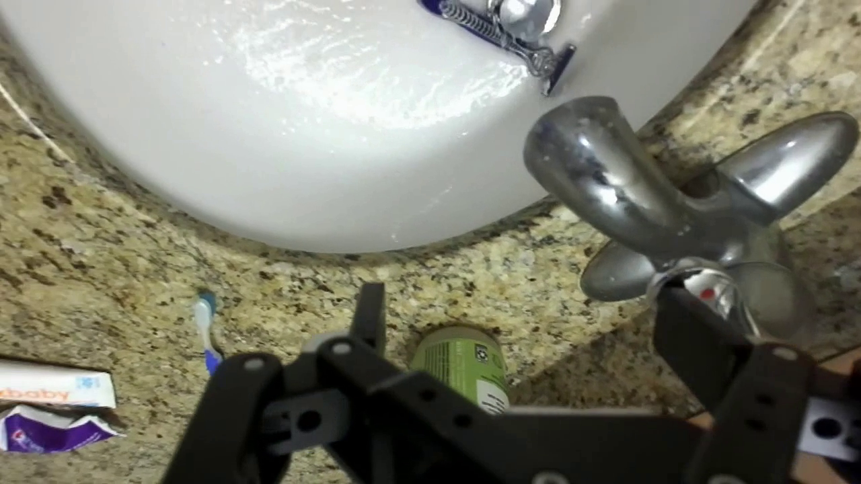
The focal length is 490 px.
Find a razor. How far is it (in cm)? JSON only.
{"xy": [477, 26], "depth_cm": 34.8}
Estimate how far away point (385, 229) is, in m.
0.346
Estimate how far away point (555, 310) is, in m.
0.343
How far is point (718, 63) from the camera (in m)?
0.233
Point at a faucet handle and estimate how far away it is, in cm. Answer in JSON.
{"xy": [726, 296], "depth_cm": 20.8}
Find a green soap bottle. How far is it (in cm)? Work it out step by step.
Pixel: (464, 366)
Edges: (423, 337), (508, 383)
Span in pixels = sqrt((508 - 423)^2 + (383 - 337)^2) = 97 px
Physical span: about 6.7 cm
Distance from the camera = focal length * physical span / span in pixels = 490 * 6.7 / 97 = 33.8 cm
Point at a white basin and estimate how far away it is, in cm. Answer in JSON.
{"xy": [282, 161], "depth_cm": 36.1}
